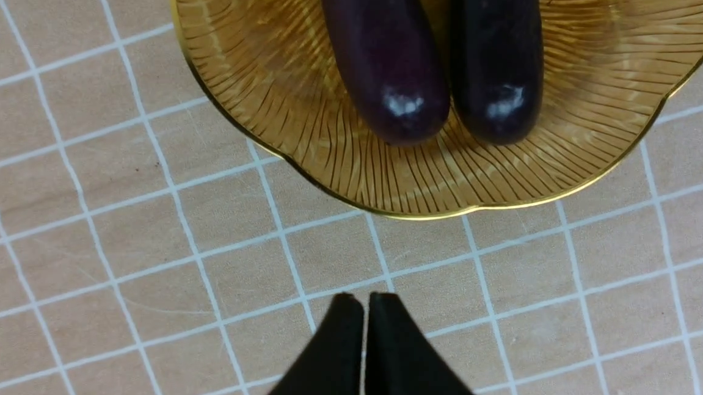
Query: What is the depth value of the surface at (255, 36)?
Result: It's 27.2 cm away.
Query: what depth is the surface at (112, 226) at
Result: It's 29.6 cm away.
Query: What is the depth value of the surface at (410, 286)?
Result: Roughly 29.6 cm.
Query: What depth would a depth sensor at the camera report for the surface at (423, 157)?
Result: 27.5 cm or so.
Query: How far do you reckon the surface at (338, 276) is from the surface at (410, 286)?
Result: I get 3.9 cm.
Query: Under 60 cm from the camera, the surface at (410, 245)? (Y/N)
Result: Y.
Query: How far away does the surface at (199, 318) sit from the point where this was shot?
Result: 30.4 cm from the camera.
